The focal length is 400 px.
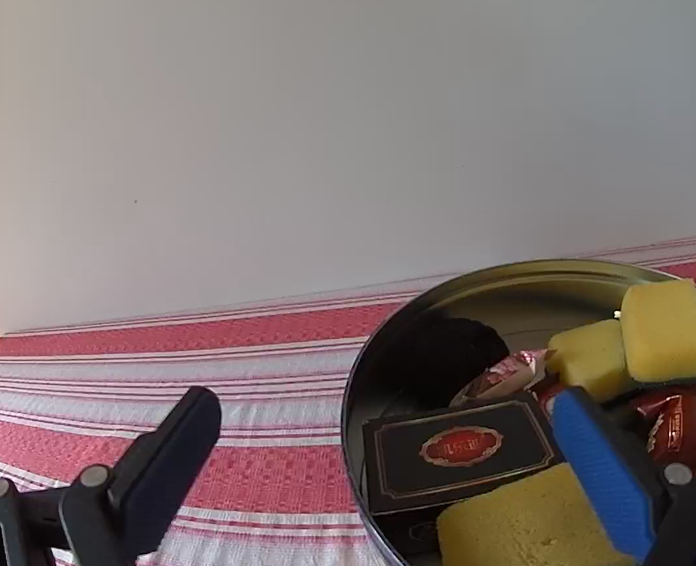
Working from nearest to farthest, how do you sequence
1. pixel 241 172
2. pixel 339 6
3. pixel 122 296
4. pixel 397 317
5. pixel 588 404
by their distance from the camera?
pixel 588 404
pixel 397 317
pixel 339 6
pixel 241 172
pixel 122 296

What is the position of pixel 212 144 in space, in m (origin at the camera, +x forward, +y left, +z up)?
(0.362, 0.134, 0.133)

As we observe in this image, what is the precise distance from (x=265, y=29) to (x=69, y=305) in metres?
0.419

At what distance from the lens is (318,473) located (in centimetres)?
23.0

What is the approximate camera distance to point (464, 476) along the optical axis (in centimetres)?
14.0

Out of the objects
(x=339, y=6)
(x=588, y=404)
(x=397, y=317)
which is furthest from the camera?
(x=339, y=6)

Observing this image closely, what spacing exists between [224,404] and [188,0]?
1.190 feet

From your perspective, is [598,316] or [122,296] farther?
[122,296]

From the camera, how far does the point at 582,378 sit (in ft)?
0.622

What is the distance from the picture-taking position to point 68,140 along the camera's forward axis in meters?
0.352

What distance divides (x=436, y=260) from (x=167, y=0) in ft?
1.276

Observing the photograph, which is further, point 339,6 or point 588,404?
point 339,6

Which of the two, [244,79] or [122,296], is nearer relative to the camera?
[244,79]

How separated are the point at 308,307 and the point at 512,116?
282 mm

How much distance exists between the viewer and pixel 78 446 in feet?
0.862

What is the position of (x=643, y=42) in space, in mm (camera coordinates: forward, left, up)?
(293, -315, 265)

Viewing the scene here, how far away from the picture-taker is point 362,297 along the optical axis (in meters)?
0.419

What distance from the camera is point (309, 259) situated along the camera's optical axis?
42.0 centimetres

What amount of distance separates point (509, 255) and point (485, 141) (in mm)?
131

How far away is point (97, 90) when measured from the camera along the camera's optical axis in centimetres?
32.9

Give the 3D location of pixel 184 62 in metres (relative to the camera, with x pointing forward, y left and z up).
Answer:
(0.322, 0.161, 0.207)

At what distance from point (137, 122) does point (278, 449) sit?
1.092 ft

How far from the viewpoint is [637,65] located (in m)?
0.308
